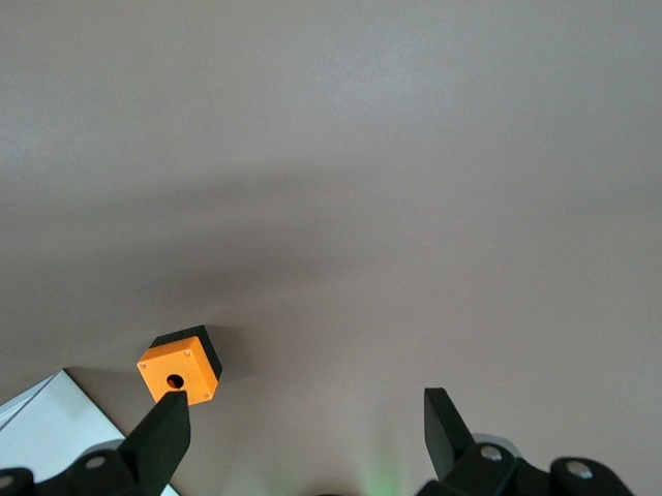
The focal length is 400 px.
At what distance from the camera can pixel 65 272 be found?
1.693ft

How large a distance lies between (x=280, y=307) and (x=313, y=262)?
0.078 m

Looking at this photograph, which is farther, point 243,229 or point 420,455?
point 420,455

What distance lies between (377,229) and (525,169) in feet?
0.655

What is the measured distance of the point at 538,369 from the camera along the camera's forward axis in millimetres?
588

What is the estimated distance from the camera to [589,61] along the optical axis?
460 mm

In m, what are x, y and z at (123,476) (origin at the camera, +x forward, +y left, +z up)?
(0.097, 0.051, -0.056)

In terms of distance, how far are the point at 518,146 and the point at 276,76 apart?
30.2 centimetres

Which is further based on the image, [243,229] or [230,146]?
[243,229]

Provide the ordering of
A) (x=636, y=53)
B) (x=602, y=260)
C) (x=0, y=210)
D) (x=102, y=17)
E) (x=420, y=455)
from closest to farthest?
(x=102, y=17) → (x=636, y=53) → (x=0, y=210) → (x=602, y=260) → (x=420, y=455)

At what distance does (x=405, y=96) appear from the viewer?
46.6cm

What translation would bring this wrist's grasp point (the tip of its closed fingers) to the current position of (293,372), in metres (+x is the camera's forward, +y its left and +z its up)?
(0.410, 0.047, -0.117)

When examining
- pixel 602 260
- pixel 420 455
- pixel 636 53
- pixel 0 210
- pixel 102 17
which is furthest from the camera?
pixel 420 455

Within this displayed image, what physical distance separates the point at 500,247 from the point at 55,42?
57.9 cm

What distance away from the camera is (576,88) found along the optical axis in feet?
1.539

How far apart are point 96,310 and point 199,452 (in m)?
0.267

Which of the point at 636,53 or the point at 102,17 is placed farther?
the point at 636,53

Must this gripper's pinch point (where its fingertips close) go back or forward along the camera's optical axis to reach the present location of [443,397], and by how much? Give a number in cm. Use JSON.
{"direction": "back", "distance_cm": 2.7}

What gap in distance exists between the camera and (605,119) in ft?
1.578

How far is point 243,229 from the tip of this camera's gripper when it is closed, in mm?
369

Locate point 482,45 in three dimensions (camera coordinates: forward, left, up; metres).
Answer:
(0.451, -0.169, 0.232)

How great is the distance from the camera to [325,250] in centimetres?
51.9

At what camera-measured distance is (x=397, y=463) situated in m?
0.633

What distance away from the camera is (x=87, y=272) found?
51.7 cm

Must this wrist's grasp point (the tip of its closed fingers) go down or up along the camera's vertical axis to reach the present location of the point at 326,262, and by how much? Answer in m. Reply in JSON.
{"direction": "up", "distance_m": 0.042}

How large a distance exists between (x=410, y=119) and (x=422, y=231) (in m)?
0.141

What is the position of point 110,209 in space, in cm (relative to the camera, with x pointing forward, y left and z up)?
(49.4, 27.7, 5.0)
